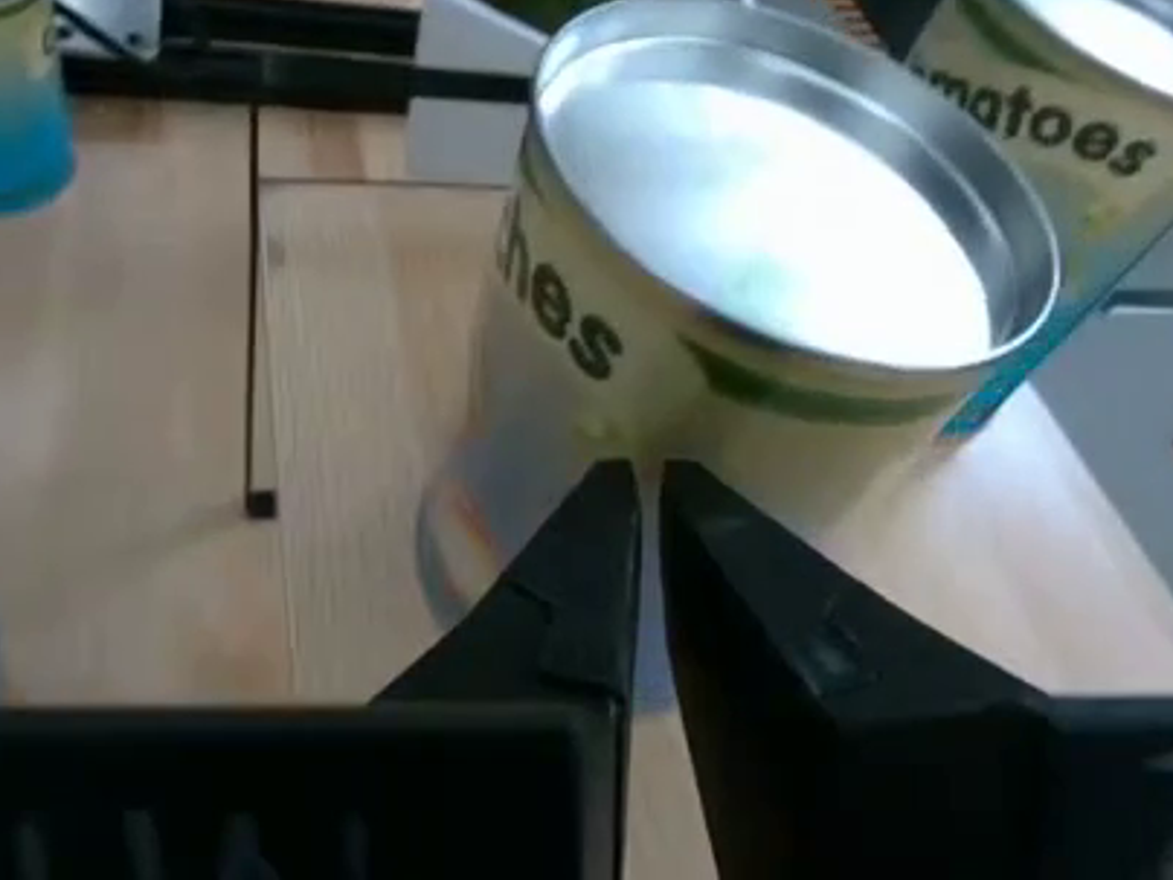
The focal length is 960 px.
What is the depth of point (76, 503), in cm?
31.6
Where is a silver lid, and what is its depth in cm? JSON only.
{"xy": [788, 178], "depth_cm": 13.8}
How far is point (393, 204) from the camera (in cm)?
23.6
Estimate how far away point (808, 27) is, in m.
0.149
